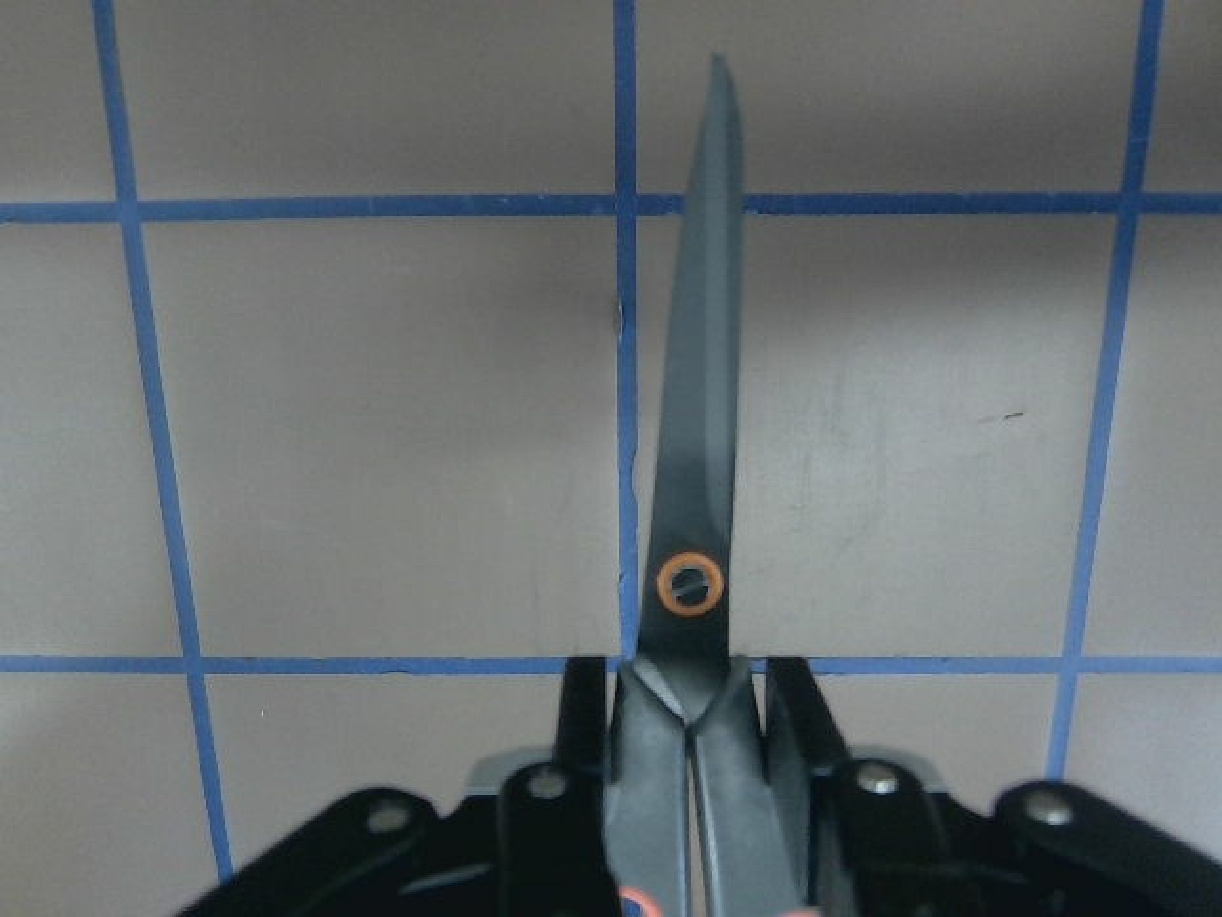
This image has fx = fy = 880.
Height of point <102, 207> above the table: 0.0 inches
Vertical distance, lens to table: 17.2 inches
